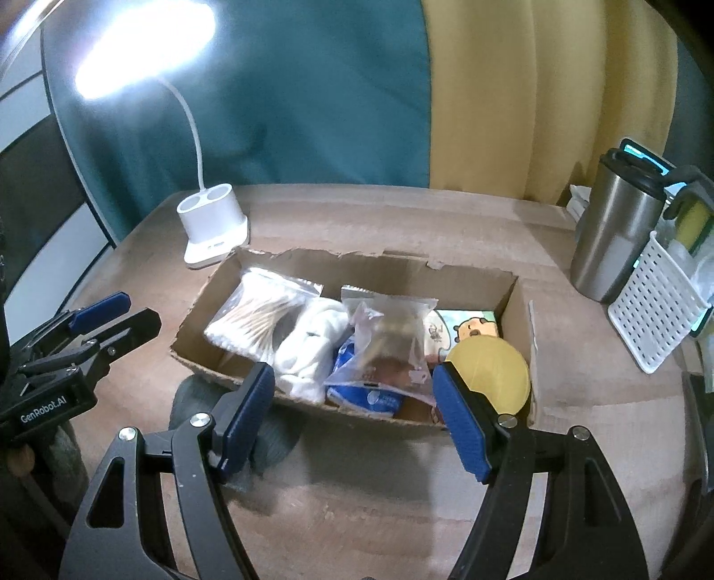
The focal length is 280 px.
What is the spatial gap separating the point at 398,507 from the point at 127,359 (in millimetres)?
331

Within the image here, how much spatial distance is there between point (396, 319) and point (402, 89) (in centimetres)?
32.3

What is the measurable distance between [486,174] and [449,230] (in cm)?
13.5

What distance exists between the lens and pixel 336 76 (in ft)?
0.983

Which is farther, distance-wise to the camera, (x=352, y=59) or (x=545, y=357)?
(x=352, y=59)

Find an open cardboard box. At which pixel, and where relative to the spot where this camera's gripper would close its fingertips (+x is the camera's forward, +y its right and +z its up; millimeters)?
[313,261], offset (101, -37, 61)

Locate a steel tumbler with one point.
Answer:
(616, 232)

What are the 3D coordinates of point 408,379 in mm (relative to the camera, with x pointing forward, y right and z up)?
(165, 34, -56)

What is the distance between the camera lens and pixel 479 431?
6.8 centimetres

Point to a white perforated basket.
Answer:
(656,312)

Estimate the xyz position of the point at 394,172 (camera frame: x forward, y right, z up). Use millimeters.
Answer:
(420, 64, 196)

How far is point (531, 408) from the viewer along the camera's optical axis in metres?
0.121

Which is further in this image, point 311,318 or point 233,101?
point 233,101

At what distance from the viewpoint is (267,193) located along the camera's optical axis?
46.5 cm

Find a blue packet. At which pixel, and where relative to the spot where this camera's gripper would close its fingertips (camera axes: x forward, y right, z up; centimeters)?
(366, 395), offset (5.9, 0.7, -3.9)

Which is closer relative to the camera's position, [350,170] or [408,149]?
[408,149]

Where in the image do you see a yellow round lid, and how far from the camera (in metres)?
(491, 370), 0.141 metres

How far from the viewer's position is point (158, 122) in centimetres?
37.8

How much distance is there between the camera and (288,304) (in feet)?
0.735

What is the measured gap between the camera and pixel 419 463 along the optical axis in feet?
0.542

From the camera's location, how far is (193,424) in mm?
66

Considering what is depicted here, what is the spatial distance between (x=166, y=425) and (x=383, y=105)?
1.550 ft

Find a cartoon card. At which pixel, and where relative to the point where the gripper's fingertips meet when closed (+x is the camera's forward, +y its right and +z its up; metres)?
[473, 328], offset (0.071, 0.091, 0.007)
